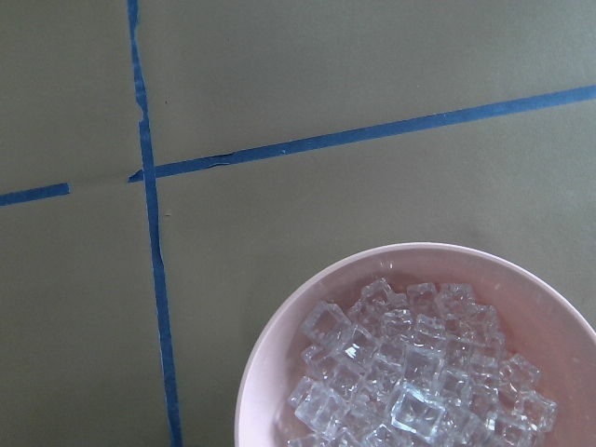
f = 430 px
Camera-to-surface at x=319, y=170 range (millimeters)?
345 mm
am i right that the surface at x=61, y=38 is further from camera than the surface at x=577, y=197
yes
The surface at x=224, y=118: less than 200 mm from camera?
no
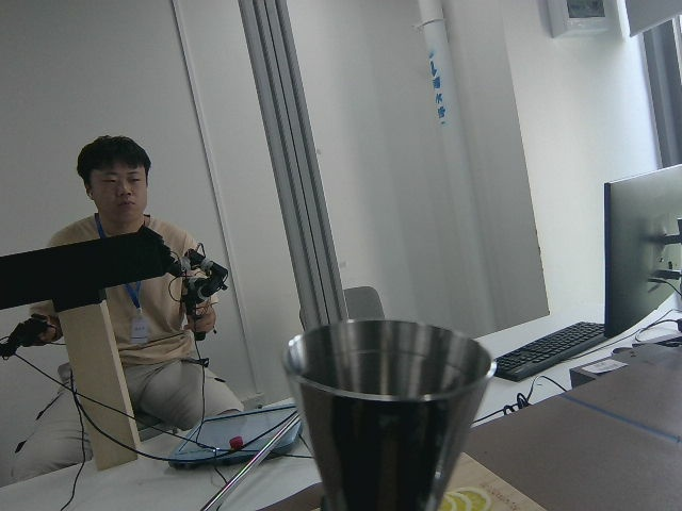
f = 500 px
Camera-to-surface at x=656, y=347 range (millimeters)?
1086 mm
am i right that the surface at x=484, y=224 is further from camera than the surface at x=209, y=267
yes
The surface at x=493, y=274: less than 1700 mm from camera?
no
